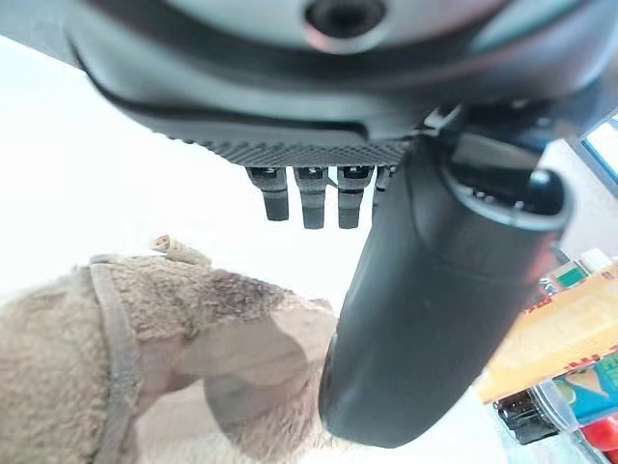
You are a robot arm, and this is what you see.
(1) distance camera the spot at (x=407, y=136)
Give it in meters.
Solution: 0.058 m.
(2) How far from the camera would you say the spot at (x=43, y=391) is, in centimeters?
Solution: 8.0 cm.
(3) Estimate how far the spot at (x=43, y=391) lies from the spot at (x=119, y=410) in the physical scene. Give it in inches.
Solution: 0.8 in.
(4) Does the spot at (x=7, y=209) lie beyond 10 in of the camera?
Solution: No.
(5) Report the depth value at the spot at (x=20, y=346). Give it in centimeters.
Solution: 8.1 cm.
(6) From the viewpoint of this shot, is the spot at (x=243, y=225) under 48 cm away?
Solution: Yes.
